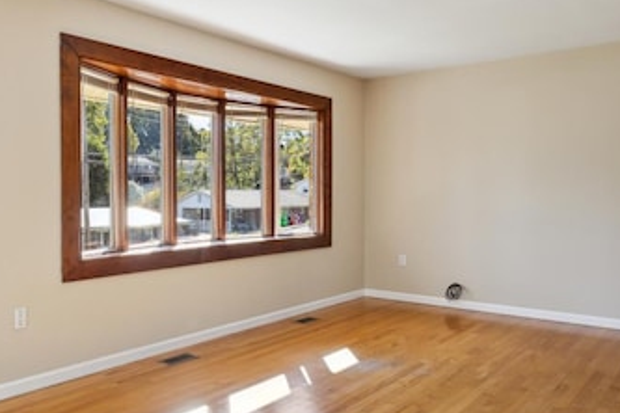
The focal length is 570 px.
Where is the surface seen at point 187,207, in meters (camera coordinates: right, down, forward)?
(-1.04, 0.01, 4.65)

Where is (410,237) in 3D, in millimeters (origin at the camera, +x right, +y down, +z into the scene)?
(1021, 329, 6435)

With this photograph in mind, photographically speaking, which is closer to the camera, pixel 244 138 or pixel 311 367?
pixel 311 367

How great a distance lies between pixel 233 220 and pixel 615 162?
3293mm

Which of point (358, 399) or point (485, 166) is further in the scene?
point (485, 166)

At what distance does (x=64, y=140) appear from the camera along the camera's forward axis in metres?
3.32

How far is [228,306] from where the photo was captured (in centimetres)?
471

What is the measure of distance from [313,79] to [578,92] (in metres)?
2.31

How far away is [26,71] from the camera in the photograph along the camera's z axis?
10.2 ft

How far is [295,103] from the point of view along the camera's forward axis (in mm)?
5545

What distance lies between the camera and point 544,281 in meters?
5.78

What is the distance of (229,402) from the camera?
318 centimetres

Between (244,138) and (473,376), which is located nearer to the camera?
(473,376)

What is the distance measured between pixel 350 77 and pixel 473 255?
2262mm

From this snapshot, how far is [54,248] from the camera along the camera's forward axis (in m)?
3.28

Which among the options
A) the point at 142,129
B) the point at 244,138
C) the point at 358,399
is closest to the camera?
the point at 358,399

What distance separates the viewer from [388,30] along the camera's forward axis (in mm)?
4653

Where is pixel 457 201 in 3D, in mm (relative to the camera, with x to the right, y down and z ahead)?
(1427, -49, 6171)

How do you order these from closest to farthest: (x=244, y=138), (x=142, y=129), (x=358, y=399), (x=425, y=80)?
(x=358, y=399) < (x=142, y=129) < (x=244, y=138) < (x=425, y=80)

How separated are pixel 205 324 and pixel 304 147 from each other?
230 centimetres

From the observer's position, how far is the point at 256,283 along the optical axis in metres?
5.04

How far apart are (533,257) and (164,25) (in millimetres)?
3997

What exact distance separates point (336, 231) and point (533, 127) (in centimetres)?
207
